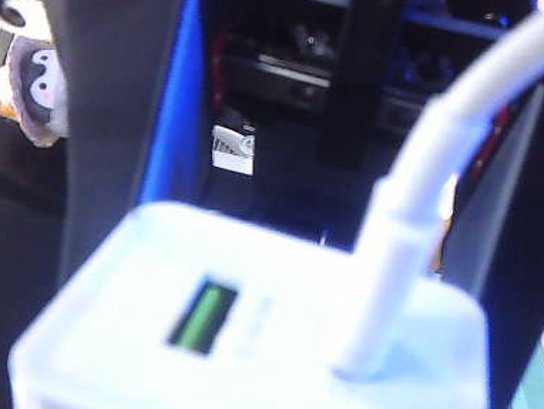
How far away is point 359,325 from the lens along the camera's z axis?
2.47 inches

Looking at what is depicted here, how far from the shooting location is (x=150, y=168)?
0.099m

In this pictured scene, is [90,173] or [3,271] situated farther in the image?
[3,271]

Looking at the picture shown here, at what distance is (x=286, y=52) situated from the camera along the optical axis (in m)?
0.136

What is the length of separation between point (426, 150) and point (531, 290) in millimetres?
48

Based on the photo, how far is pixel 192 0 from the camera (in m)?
0.109

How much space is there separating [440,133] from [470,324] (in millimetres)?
23

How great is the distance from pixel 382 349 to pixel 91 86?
6.6 centimetres

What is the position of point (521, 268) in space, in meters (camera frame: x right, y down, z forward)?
(0.038, 0.010, 0.097)

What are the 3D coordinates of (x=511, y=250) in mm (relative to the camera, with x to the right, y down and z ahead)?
(37, 7, 97)

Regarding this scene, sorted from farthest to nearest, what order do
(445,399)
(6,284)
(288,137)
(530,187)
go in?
1. (6,284)
2. (288,137)
3. (530,187)
4. (445,399)

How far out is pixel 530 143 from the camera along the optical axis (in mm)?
96

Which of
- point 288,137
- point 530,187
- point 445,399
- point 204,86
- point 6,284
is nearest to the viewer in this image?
point 445,399

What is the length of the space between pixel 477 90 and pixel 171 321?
3.7 cm

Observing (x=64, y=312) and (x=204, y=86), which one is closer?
(x=64, y=312)

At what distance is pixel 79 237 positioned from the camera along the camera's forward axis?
10.2 centimetres

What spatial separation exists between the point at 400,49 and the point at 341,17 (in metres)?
0.013

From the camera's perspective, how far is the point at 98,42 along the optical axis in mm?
107

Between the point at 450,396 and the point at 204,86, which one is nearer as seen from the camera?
the point at 450,396

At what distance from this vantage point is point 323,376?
0.204 ft

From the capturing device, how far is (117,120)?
0.339 ft

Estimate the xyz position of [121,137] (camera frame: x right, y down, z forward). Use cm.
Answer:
(-2.3, -1.0, 10.3)
